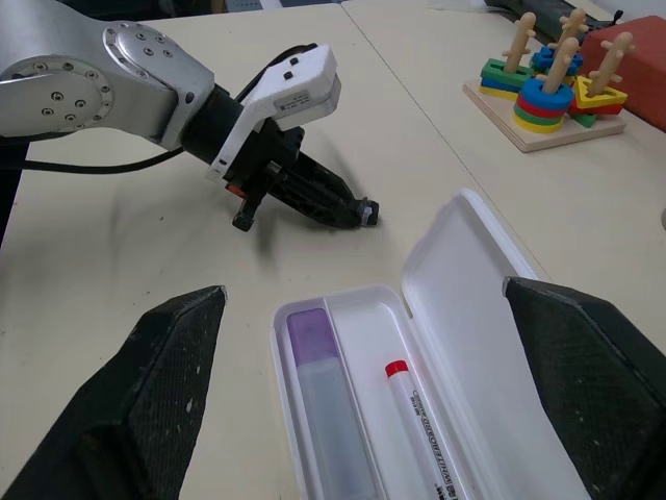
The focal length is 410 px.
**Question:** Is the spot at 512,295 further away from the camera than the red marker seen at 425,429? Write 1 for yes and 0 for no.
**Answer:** 0

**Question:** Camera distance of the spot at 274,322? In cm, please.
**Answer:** 28.0 centimeters.

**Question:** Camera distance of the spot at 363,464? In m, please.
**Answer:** Roughly 0.227 meters.

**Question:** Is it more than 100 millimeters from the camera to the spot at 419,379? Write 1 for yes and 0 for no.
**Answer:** 1

